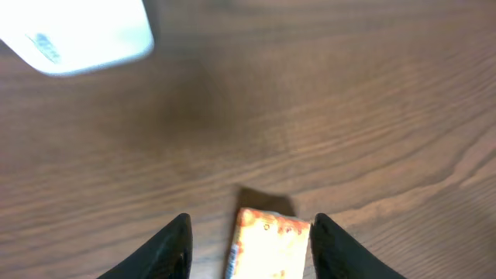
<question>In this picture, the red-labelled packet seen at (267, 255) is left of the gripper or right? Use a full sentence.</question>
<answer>With respect to the fingers, the red-labelled packet seen at (267, 255) is located on the right.</answer>
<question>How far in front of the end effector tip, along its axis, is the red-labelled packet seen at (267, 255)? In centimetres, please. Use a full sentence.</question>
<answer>The approach depth from the fingertips to the red-labelled packet seen at (267, 255) is about 5.3 centimetres.</answer>
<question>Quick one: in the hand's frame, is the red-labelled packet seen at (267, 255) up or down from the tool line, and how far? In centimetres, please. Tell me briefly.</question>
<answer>The gripper should go 8.0 centimetres down.</answer>
